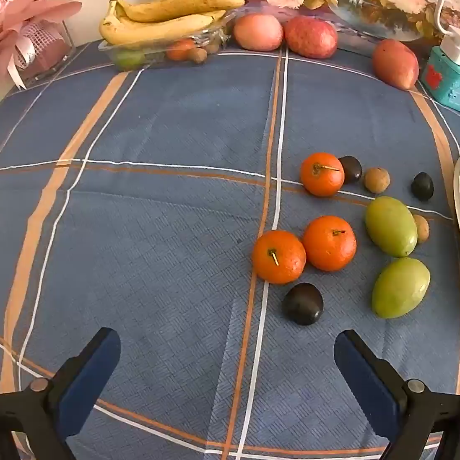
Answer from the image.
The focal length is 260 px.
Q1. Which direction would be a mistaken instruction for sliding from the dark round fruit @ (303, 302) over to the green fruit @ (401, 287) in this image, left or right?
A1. Left.

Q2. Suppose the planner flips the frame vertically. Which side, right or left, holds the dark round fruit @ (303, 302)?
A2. Right.

